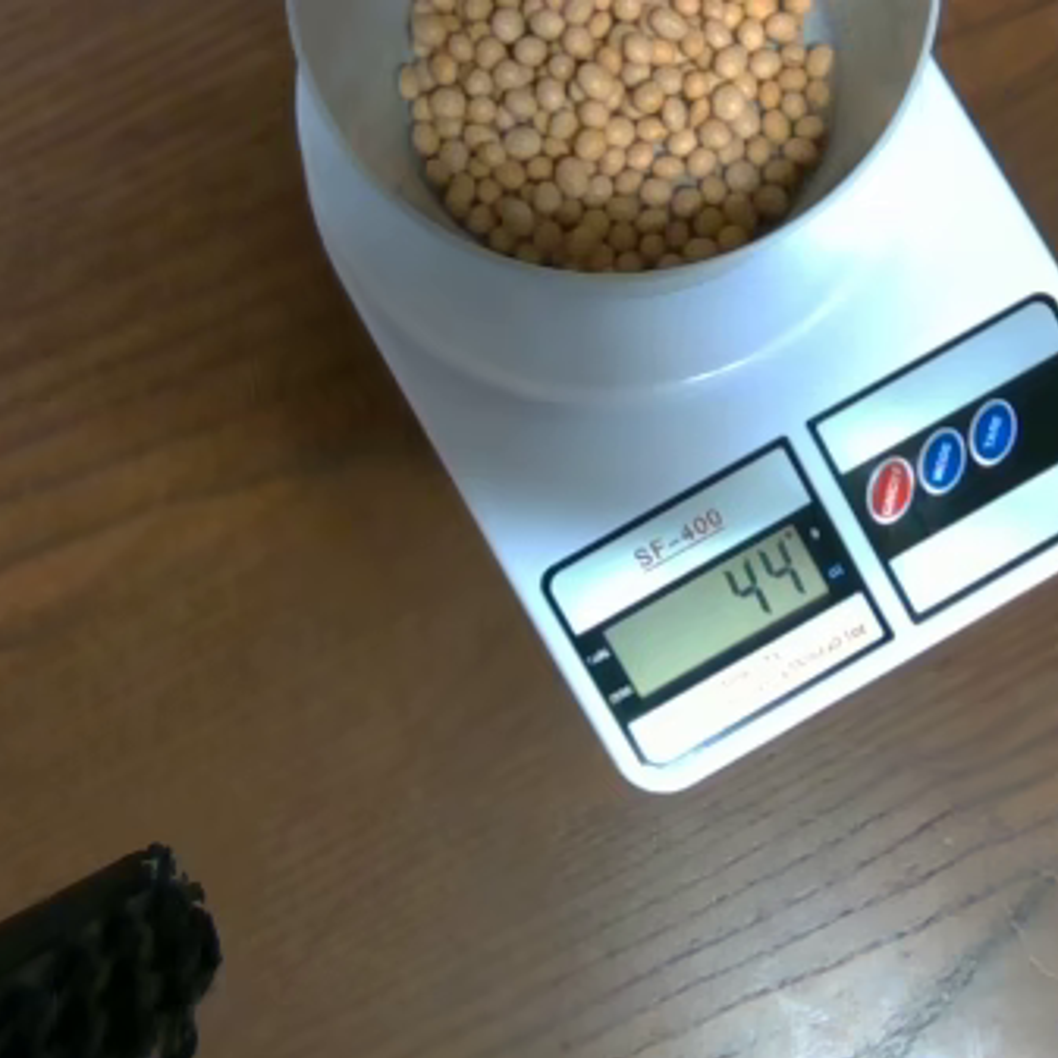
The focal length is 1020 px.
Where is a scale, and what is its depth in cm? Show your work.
Location: (824, 450)
Opposite edges: (442, 462), (990, 156)
Apparent span = sqrt((990 - 442)**2 + (462 - 156)**2) = 628 px
Actual span ~ 15.2 cm
Distance from the camera = focal length * actual span / apparent span = 1020 * 15.2 / 628 = 24.7 cm
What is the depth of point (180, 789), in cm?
25.7
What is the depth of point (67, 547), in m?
0.260
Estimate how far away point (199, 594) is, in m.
0.260
